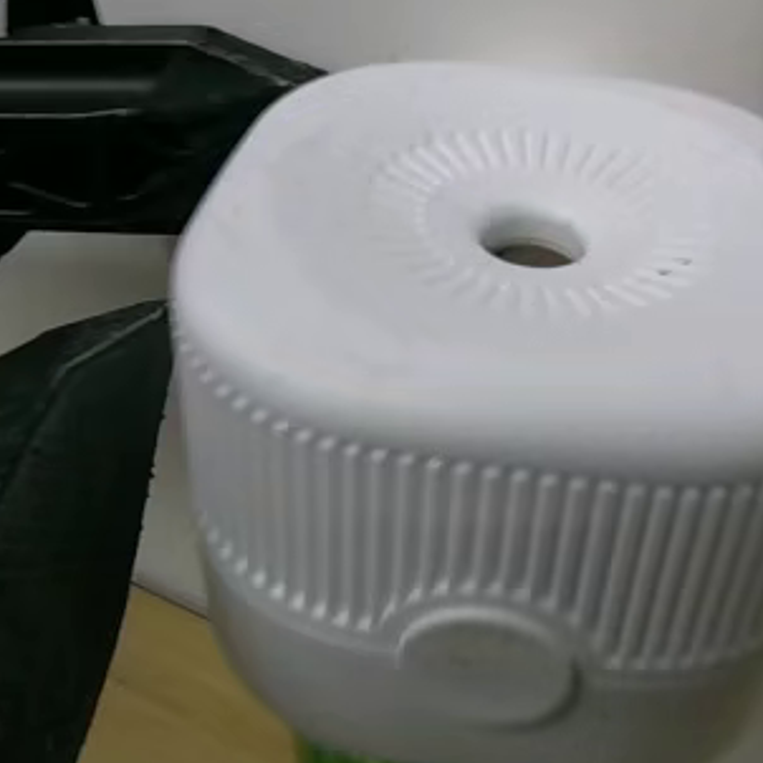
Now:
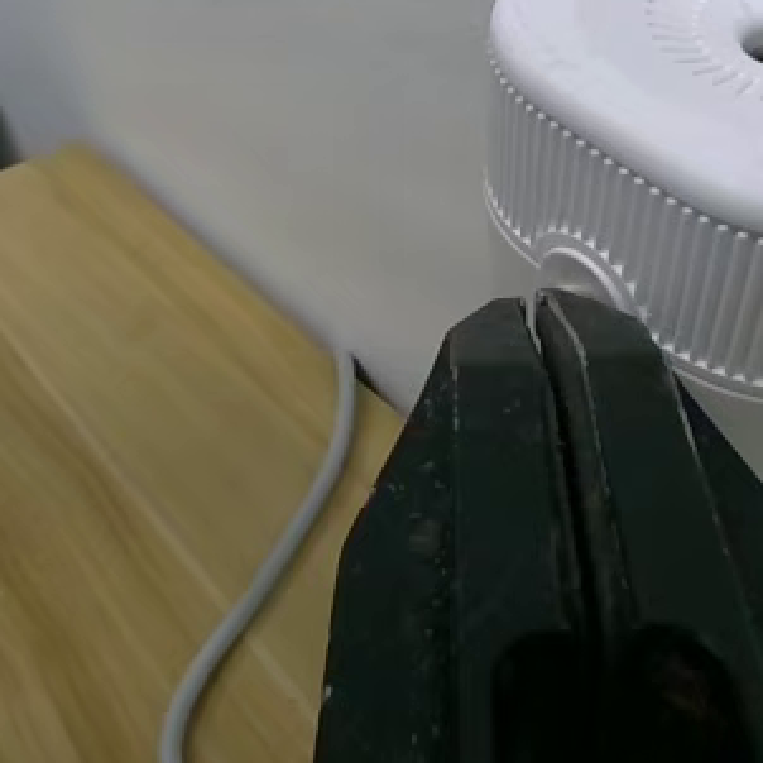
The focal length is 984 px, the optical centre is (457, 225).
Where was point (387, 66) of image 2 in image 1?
hidden
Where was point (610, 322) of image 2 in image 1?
on the gripper
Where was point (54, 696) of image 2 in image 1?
out of view
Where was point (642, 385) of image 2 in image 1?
on the gripper
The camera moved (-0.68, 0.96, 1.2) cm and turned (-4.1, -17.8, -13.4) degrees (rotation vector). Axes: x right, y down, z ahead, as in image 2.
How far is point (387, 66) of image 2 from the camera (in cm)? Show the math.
Match in image 1: hidden, so can't triangulate
Depth ≈ 33.7 cm
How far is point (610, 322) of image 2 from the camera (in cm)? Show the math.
Match in image 1: it moves with the camera, so can't triangulate
Depth ≈ 8.4 cm
